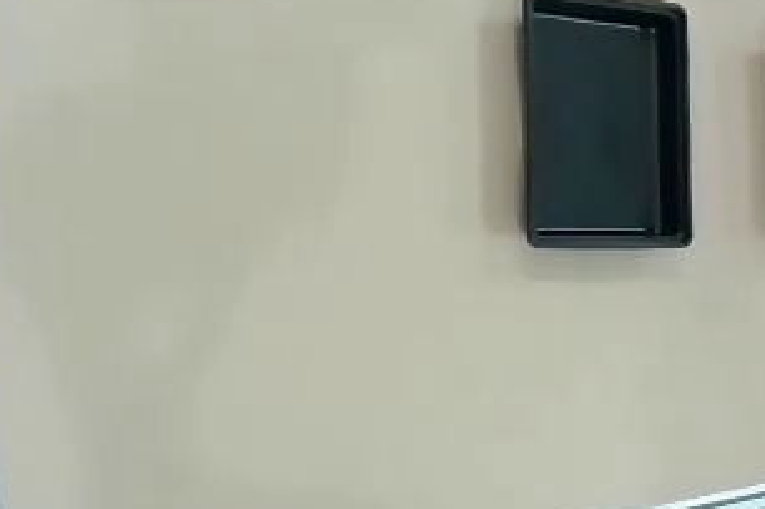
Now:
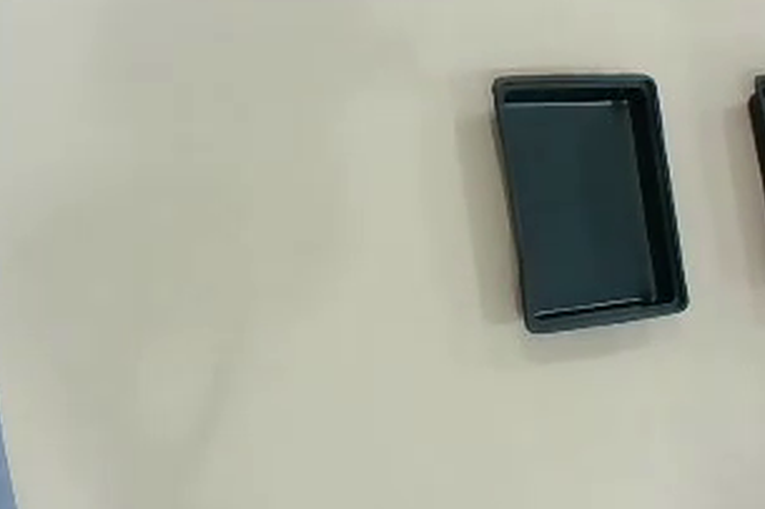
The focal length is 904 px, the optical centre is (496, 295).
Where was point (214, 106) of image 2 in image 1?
out of view
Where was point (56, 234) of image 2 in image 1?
[58, 87]
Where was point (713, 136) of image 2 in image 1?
[735, 79]
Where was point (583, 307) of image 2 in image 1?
[587, 229]
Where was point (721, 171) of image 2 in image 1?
[738, 115]
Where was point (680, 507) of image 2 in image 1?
[658, 448]
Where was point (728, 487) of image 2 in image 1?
[707, 435]
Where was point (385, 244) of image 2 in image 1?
[393, 138]
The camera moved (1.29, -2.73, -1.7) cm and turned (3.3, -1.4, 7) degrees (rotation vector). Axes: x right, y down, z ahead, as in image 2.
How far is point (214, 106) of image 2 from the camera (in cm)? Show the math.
In image 1: out of view, so can't triangulate
Estimated depth ~ 59.3 cm
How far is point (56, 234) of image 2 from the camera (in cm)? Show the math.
In image 1: (58, 87)
Lens distortion: too large to triangulate
Estimated depth ~ 54.6 cm
